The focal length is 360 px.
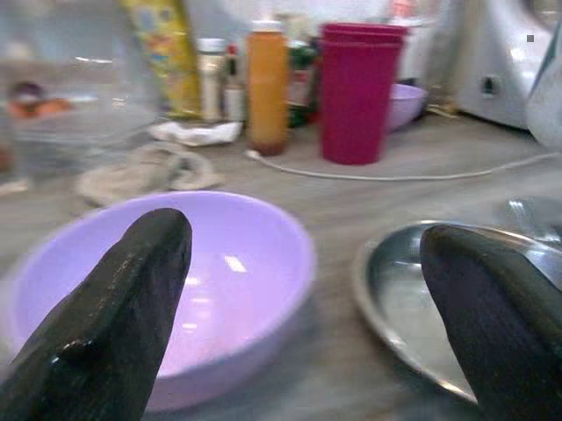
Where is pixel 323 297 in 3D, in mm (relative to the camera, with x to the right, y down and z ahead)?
(27, 60, 245)

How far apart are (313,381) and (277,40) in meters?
0.377

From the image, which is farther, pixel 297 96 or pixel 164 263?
pixel 297 96

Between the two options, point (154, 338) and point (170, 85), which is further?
point (170, 85)

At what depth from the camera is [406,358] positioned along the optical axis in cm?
17.4

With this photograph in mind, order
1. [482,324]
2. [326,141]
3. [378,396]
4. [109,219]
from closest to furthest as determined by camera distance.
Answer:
1. [482,324]
2. [378,396]
3. [109,219]
4. [326,141]

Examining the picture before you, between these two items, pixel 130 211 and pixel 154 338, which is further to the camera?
pixel 130 211

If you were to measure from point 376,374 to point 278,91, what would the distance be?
35.4 centimetres

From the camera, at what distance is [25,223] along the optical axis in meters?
0.334

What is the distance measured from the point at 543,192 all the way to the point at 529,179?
1.46 inches

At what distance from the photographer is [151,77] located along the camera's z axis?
58.7 cm

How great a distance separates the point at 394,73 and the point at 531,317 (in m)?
0.410

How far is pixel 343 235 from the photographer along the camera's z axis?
12.41 inches

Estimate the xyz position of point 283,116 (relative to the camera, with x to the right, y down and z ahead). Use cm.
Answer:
(-0.1, -12.4, 46.8)

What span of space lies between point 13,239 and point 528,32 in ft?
2.373

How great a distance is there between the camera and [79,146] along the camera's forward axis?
1.283ft

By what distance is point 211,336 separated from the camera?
207 millimetres

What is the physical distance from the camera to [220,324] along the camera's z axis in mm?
213

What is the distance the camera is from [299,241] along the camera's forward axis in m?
0.202

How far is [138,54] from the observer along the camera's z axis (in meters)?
0.573

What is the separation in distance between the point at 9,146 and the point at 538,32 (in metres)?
0.737

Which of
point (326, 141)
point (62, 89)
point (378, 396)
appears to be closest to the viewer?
point (378, 396)

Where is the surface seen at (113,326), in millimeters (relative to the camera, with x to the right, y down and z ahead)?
(-28, 19, 58)
